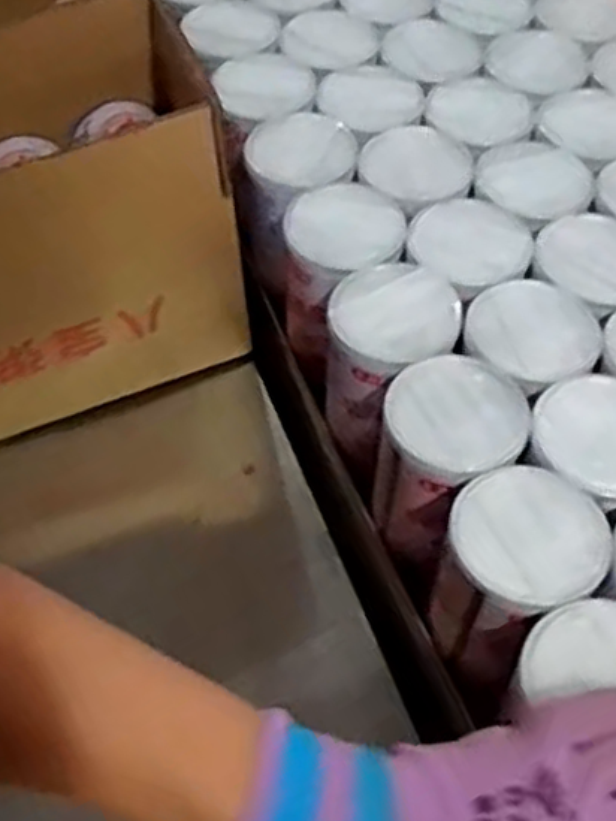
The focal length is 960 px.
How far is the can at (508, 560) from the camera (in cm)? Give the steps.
Edges: (433, 640), (586, 493)
Actual size ≈ 9.6 cm
Apparent size = √((586 - 433)² + (640 - 493)²) = 212 px
Distance = focal length × actual size / apparent size = 960 × 9.6 / 212 = 43.5 cm
